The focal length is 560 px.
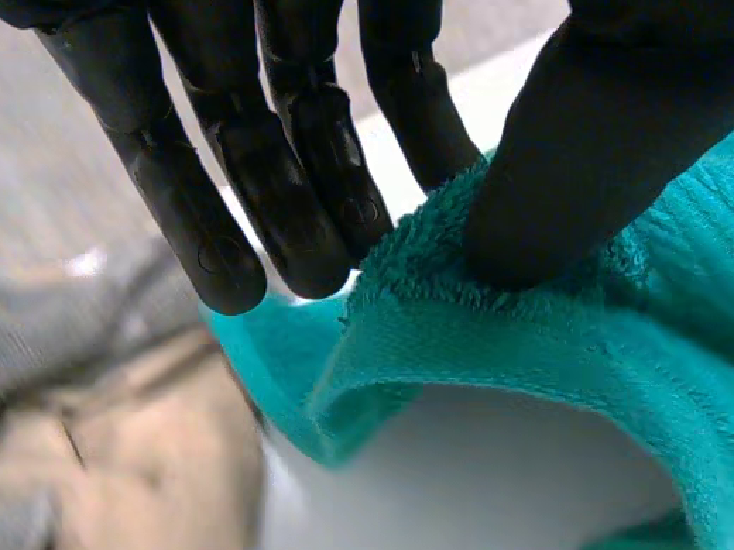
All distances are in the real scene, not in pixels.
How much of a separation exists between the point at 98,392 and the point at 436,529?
19.5cm

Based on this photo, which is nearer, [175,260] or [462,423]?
[462,423]

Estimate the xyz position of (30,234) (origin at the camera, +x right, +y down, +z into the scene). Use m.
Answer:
(-0.375, -0.045, 0.625)

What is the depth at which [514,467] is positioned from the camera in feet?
0.64

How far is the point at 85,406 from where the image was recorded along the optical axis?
0.28 m

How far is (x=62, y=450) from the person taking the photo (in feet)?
0.85

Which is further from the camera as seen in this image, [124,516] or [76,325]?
[76,325]

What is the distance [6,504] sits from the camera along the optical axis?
0.24 m

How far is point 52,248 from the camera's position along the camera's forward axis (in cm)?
63.8

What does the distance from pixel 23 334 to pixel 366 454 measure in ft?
0.59

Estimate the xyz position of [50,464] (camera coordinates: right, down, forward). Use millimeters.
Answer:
(-145, 87, 251)

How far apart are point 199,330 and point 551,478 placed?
0.21 metres

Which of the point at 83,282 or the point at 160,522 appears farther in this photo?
the point at 83,282

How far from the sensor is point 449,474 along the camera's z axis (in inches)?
8.01

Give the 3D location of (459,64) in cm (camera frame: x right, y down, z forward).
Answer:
(11.7, -26.7, 71.1)

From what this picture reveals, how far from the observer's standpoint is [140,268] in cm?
33.2

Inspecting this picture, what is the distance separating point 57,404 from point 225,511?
0.420 feet

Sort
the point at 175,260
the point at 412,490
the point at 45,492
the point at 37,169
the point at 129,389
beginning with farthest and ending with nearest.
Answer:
1. the point at 37,169
2. the point at 175,260
3. the point at 129,389
4. the point at 45,492
5. the point at 412,490

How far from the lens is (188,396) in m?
0.28

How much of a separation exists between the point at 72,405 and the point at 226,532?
13.0 centimetres

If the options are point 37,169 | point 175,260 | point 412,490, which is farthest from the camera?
point 37,169

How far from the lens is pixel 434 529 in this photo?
0.19m

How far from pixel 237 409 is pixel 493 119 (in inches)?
14.38
